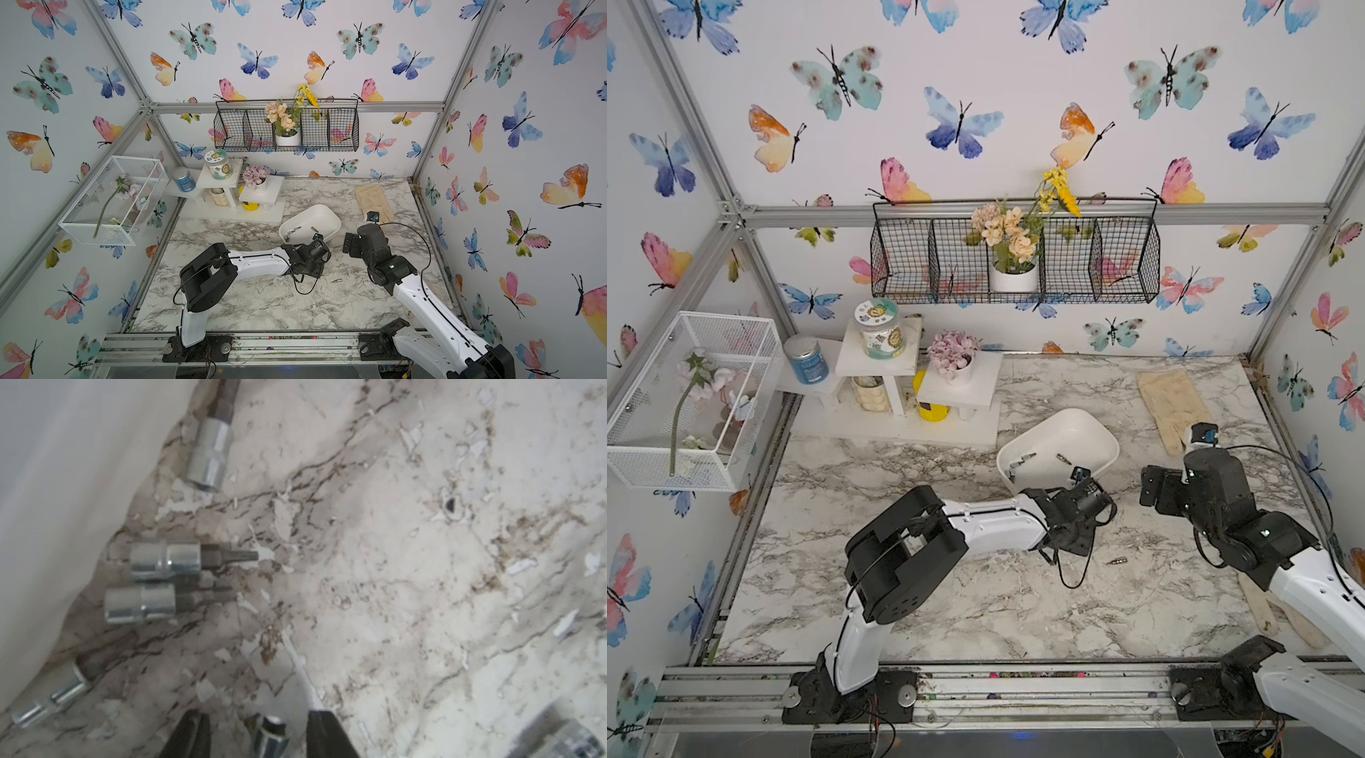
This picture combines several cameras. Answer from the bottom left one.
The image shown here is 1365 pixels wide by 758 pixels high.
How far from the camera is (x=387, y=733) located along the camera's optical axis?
0.383ft

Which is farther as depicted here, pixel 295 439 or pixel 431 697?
pixel 431 697

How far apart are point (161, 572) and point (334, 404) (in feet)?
0.23

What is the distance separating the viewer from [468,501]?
118 mm

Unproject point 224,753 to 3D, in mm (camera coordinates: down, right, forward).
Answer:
(52, -24, 102)

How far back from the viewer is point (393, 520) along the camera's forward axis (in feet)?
0.36

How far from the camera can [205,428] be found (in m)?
0.09

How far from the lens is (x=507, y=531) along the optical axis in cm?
12.3

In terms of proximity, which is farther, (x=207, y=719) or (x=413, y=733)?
(x=413, y=733)

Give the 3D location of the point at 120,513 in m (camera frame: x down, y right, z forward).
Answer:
(-0.014, -0.052, 0.087)

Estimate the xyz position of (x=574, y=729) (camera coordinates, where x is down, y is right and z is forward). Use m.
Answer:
(0.049, 0.089, 0.130)

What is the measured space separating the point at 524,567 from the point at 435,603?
0.04 m

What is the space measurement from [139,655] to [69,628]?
0.02 m

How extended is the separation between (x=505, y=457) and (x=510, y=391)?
21mm

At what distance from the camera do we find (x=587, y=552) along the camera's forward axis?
0.13 metres

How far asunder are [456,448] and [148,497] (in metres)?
0.10

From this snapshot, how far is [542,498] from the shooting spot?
4.95 inches

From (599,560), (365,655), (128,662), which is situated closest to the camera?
(128,662)

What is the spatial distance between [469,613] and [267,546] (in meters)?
0.07

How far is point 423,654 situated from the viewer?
118mm

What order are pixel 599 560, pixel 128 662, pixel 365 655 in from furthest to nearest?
pixel 599 560
pixel 365 655
pixel 128 662

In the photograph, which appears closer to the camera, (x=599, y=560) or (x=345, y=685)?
(x=345, y=685)

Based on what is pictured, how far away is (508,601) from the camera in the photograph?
4.94 inches
